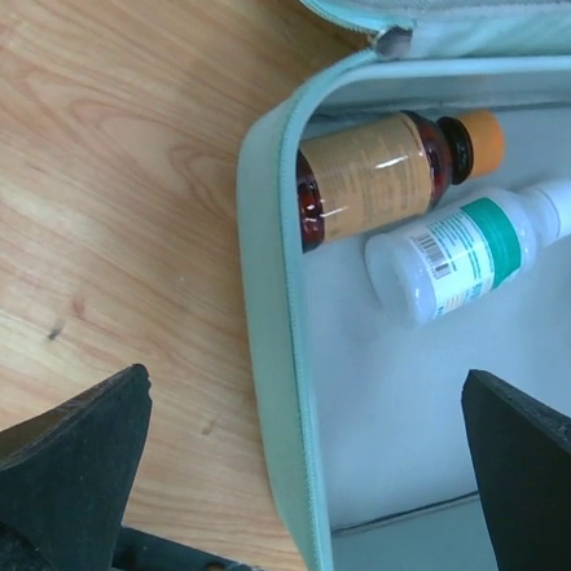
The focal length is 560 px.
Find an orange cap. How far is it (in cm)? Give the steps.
Position in the image: (481, 122)
Opposite edges: (476, 112), (490, 171)
Apparent size = sqrt((490 - 476)^2 + (171 - 112)^2) = 61 px
Physical size: about 2.6 cm
Distance from the camera = focal length * physical size / apparent size = 560 * 2.6 / 61 = 23.9 cm
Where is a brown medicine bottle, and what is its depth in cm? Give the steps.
Position in the image: (378, 168)
Opposite edges: (379, 120), (410, 215)
Apparent size = sqrt((410 - 379)^2 + (215 - 120)^2) = 100 px
Physical size: about 3.9 cm
Distance from the camera = focal length * physical size / apparent size = 560 * 3.9 / 100 = 21.8 cm
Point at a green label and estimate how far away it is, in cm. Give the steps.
Position in the image: (481, 210)
Opposite edges: (480, 200), (509, 273)
Apparent size = sqrt((509 - 480)^2 + (273 - 200)^2) = 79 px
Physical size: about 3.4 cm
Distance from the camera = focal length * physical size / apparent size = 560 * 3.4 / 79 = 24.1 cm
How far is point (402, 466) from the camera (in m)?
0.293
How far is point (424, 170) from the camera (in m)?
0.221
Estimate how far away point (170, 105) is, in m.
0.239
